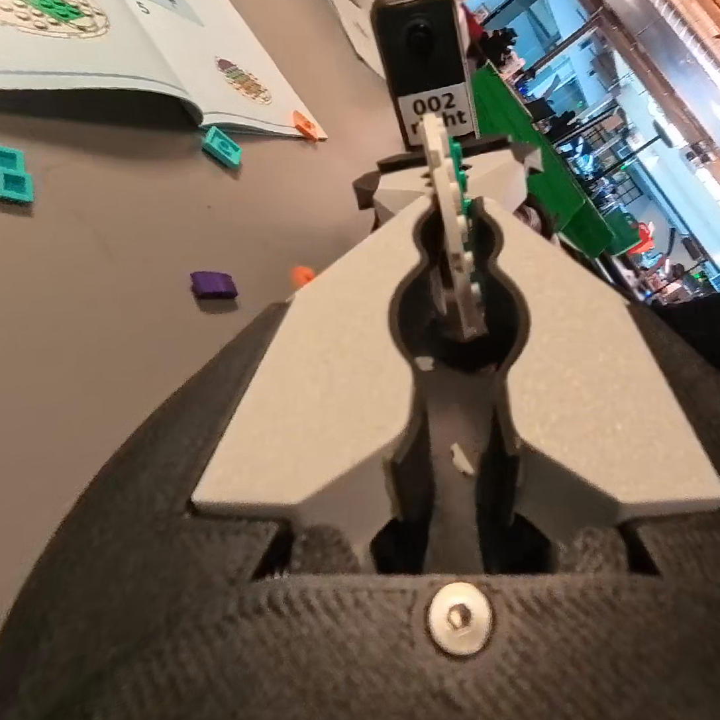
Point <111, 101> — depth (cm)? Roughly 20.2 centimeters.
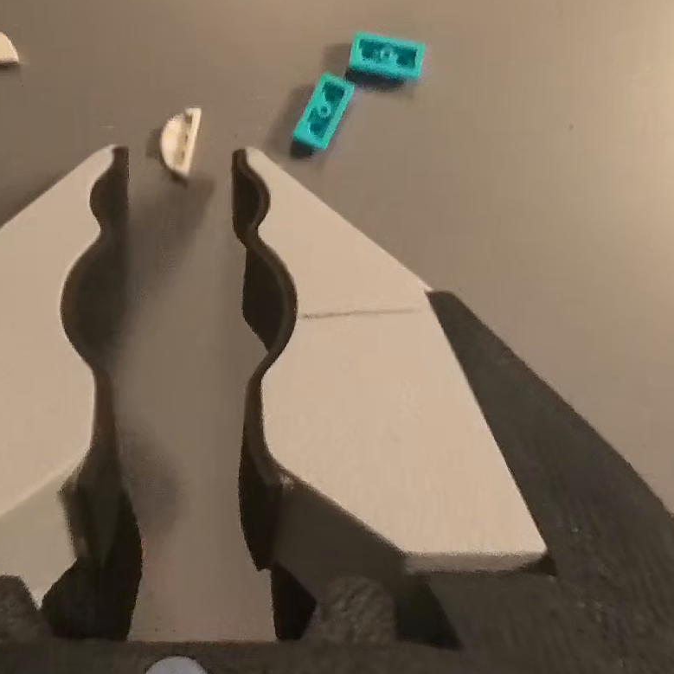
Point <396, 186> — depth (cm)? Roughly 16.2 centimeters.
